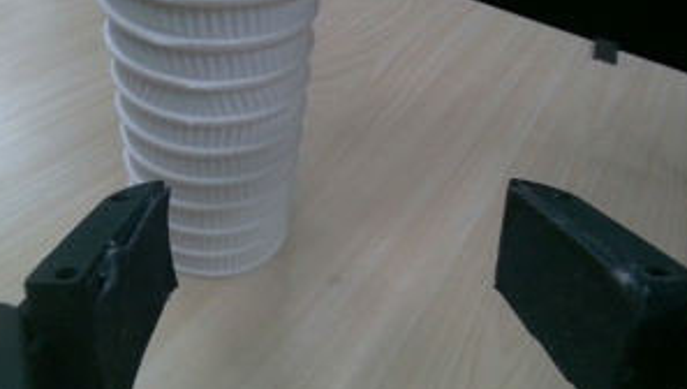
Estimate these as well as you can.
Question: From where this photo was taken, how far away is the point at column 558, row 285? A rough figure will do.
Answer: about 9 centimeters

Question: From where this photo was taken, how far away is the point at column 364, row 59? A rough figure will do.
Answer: about 41 centimeters

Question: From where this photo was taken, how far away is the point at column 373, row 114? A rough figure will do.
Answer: about 35 centimeters

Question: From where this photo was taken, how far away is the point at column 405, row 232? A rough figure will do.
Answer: about 28 centimeters

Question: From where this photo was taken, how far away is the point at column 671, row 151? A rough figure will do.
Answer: about 38 centimeters

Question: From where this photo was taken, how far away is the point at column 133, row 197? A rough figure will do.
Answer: about 9 centimeters

